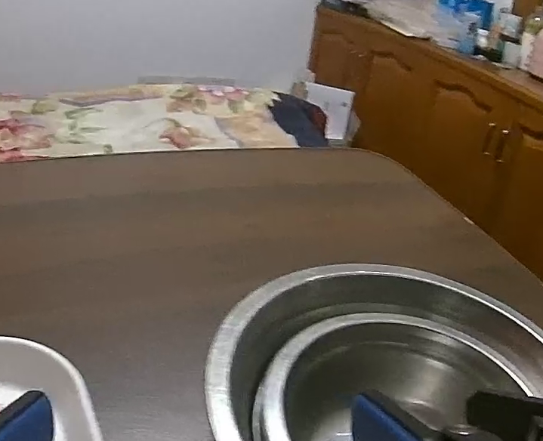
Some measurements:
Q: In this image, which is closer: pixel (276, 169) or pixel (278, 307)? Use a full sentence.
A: Pixel (276, 169) and pixel (278, 307) differ in depth, and the closer of them is pixel (278, 307).
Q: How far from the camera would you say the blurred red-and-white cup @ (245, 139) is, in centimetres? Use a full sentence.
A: I'd need a view that shows the blurred red-and-white cup, and this one doesn't.
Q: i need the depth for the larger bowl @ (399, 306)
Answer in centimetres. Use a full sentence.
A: The z-distance from the camera to the larger bowl @ (399, 306) is 24 cm.
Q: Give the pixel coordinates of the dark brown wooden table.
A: (21, 245)
